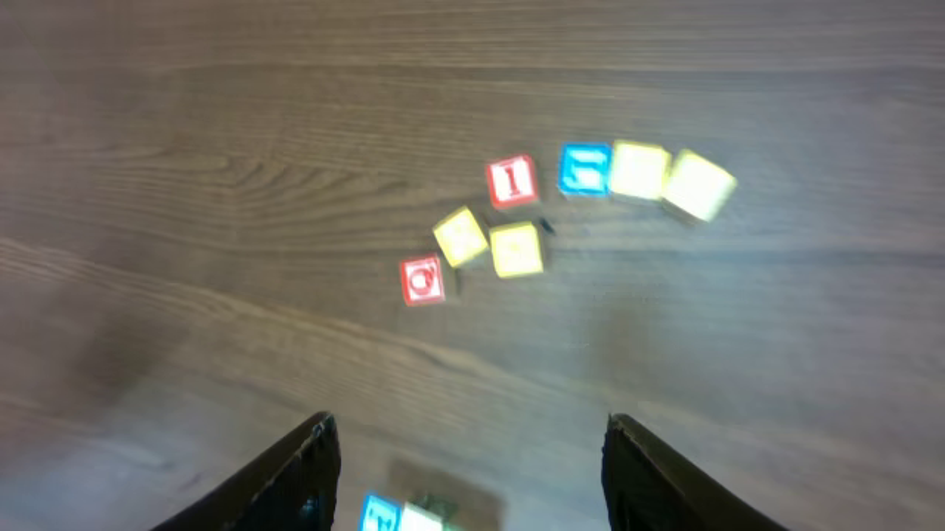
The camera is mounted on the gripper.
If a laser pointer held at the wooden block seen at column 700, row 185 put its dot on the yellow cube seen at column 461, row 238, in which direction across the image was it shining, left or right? left
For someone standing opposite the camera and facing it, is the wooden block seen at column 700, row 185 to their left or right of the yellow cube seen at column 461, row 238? left
